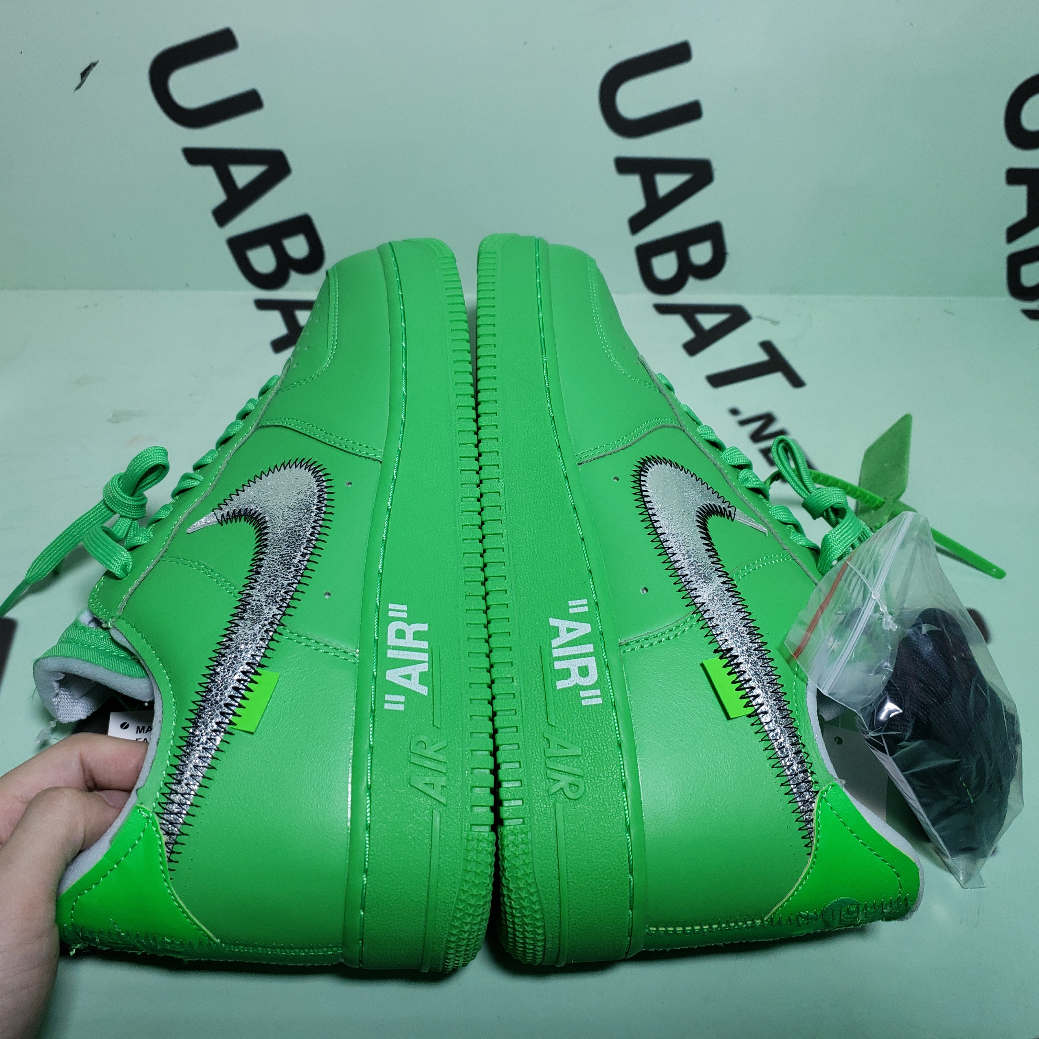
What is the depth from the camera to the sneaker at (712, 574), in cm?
39.1
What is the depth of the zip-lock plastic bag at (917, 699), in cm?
36.1
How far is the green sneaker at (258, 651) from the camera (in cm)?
38.5
